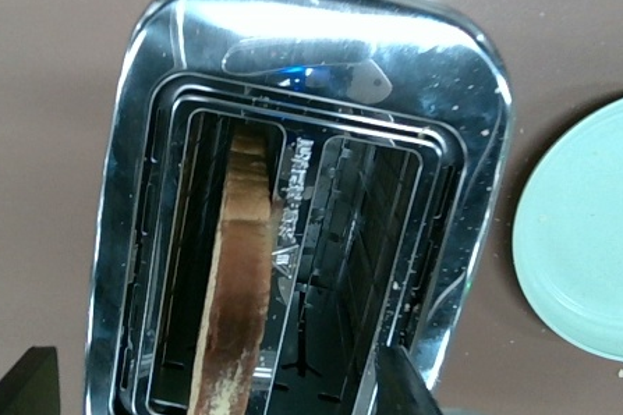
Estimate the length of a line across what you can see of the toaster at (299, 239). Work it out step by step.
True size ≈ 14.9 cm
Edges: (100, 206), (474, 269)
Size in the image = √((474 - 100)² + (269 - 206)²) = 379 px
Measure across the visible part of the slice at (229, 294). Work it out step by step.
True size ≈ 2.0 cm
Edges: (207, 291), (268, 301)
Size in the image = √((268 - 207)² + (301 - 291)²) = 62 px
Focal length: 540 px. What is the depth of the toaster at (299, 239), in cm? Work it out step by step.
Distance from the camera = focal length · true size / size in the image = 540 · 14.9 / 379 = 21.2 cm
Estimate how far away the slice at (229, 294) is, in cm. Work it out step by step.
Distance from the camera = focal length · true size / size in the image = 540 · 2.0 / 62 = 17.4 cm
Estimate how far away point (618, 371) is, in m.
0.411
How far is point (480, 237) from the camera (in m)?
0.207
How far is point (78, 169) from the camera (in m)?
0.408
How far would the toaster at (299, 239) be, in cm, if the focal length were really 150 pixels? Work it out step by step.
Distance from the camera = focal length · true size / size in the image = 150 · 14.9 / 379 = 5.9 cm
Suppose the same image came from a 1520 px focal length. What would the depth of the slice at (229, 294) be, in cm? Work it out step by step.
Distance from the camera = focal length · true size / size in the image = 1520 · 2.0 / 62 = 49.0 cm
